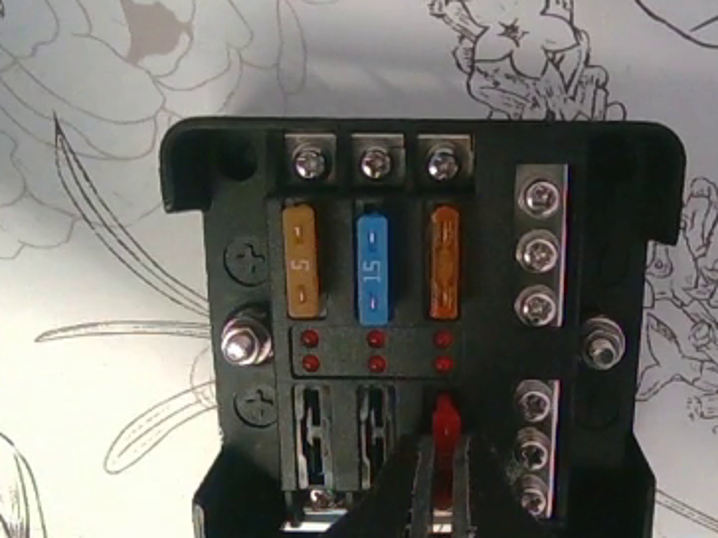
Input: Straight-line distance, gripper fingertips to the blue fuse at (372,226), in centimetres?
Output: 4 cm
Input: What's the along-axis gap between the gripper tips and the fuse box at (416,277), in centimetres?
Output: 2 cm
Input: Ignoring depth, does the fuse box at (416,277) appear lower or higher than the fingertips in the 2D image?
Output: higher
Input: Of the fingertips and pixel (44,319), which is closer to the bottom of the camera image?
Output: the fingertips
